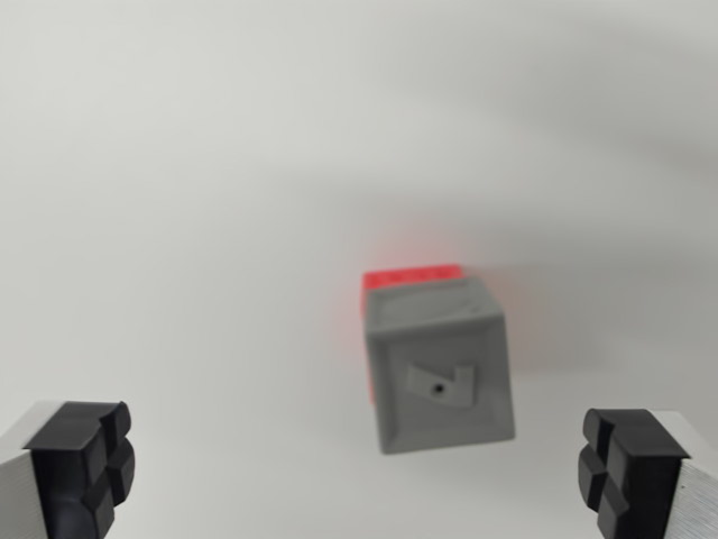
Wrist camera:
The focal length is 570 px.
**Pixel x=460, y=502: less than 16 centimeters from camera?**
No

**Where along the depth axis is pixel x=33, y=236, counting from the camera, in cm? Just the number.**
31.2

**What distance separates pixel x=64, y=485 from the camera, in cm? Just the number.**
9.0

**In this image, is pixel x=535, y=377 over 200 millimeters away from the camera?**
Yes

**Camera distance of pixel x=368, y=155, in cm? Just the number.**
30.0

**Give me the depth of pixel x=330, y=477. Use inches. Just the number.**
13.8

